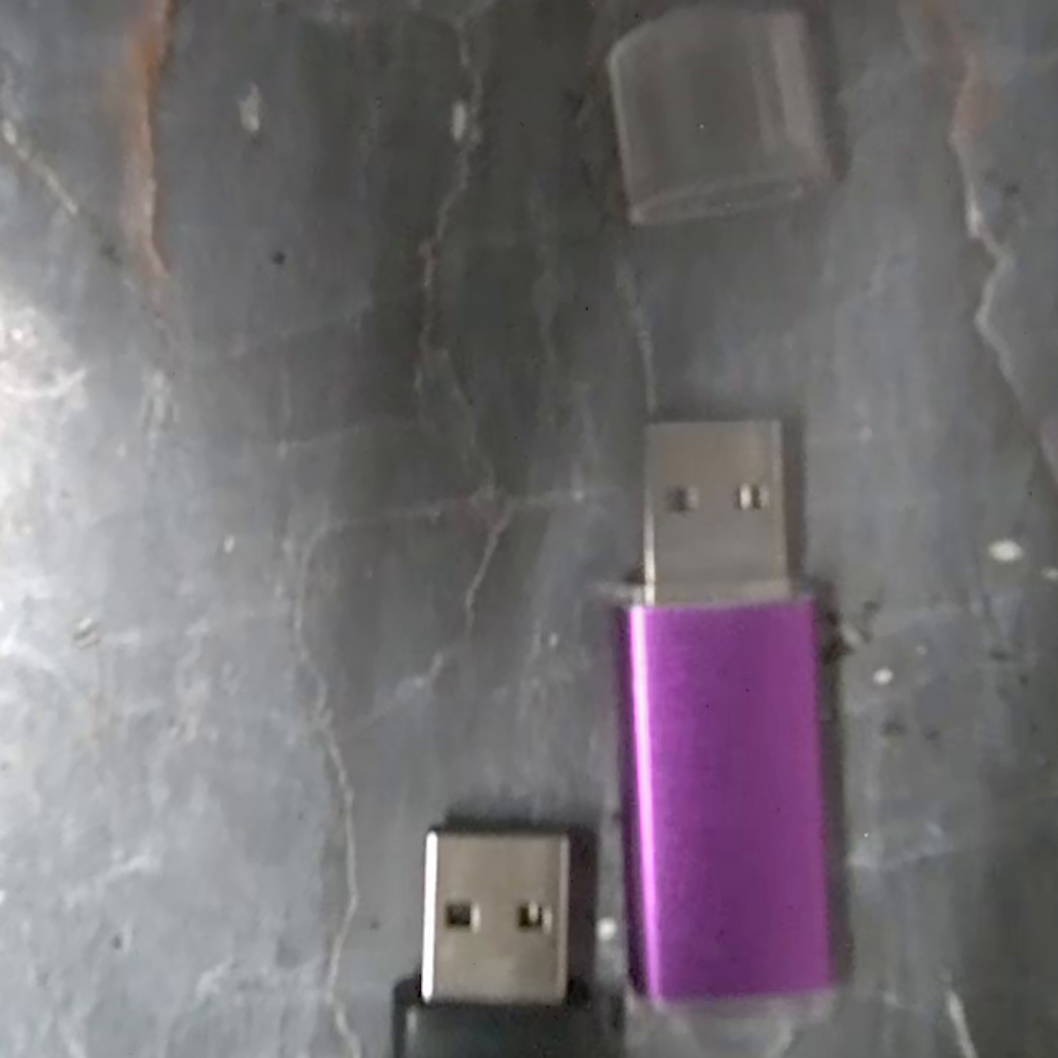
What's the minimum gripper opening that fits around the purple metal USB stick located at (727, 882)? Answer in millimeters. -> 16 mm
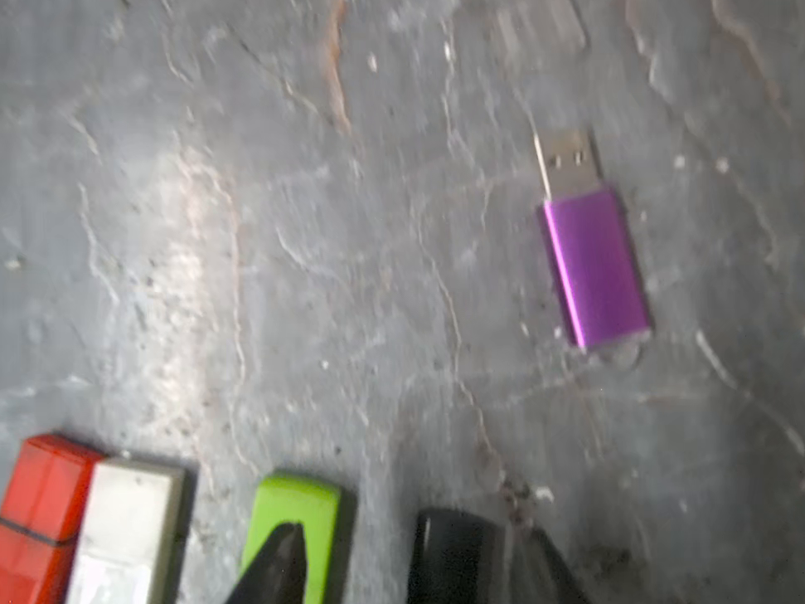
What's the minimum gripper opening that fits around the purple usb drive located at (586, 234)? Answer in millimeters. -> 18 mm
